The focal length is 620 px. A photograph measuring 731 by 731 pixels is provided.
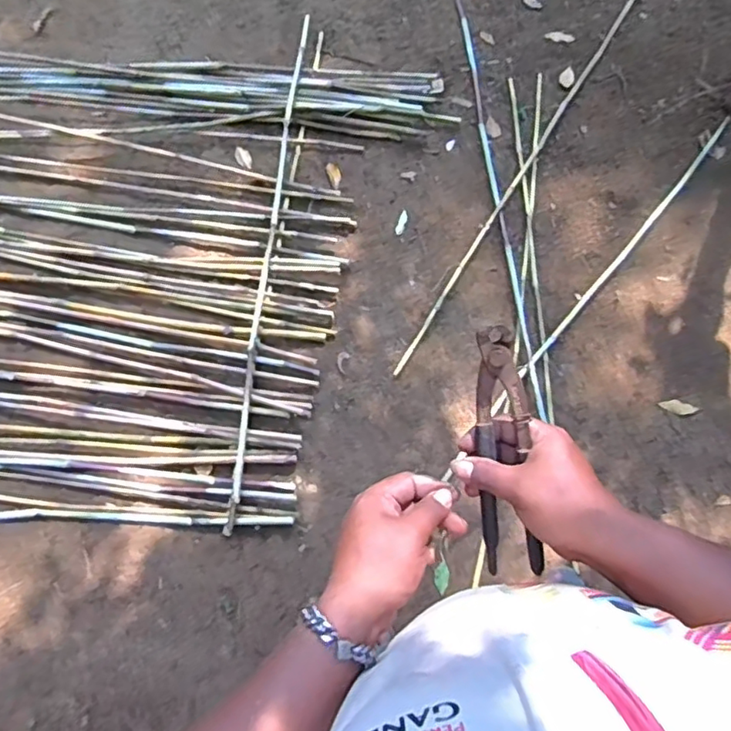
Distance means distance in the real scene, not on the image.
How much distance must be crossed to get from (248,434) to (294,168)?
2.636ft

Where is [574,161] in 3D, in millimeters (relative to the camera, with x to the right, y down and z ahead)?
(626, -610, 1844)

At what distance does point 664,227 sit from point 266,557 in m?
1.371

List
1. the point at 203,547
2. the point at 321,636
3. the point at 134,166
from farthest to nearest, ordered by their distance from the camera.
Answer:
the point at 134,166 → the point at 203,547 → the point at 321,636

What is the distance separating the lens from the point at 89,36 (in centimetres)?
202.2

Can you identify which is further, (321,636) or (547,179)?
(547,179)

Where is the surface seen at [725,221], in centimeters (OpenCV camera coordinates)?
(100.1, -40.0, 171.6)

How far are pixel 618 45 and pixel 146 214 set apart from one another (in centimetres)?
155.8

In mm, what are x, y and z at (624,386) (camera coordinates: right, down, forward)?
(651, 53, 1552)

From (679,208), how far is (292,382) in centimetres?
118.0

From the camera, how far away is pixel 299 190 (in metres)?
1.746

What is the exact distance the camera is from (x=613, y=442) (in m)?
1.491

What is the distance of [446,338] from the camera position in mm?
1599

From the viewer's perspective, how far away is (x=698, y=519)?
4.690 feet

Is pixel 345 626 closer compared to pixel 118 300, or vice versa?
pixel 345 626

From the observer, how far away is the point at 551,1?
7.019 feet

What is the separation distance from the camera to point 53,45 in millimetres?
1988

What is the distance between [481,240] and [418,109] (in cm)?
50.4

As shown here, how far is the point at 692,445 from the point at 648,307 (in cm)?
37.7

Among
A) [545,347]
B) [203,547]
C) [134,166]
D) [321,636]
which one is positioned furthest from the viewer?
[134,166]

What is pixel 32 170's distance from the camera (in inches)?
69.22

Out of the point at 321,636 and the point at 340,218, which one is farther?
the point at 340,218

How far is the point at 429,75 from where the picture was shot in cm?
192.7
